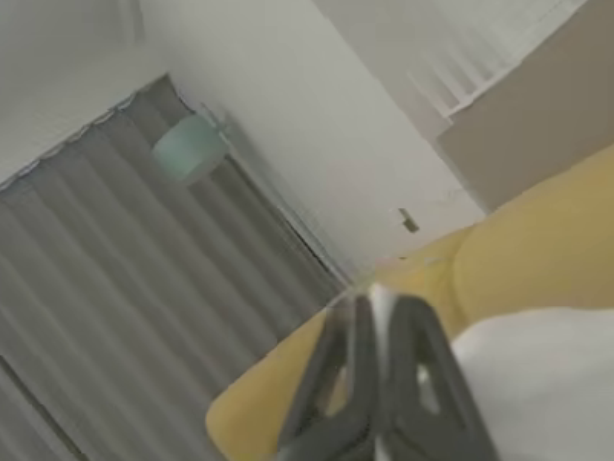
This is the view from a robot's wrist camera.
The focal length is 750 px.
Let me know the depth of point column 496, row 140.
about 171.8 cm
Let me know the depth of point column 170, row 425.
about 345.5 cm
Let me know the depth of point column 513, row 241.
about 135.6 cm
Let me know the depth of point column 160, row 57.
about 374.3 cm
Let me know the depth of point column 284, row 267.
about 363.3 cm
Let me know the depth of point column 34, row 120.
about 359.2 cm
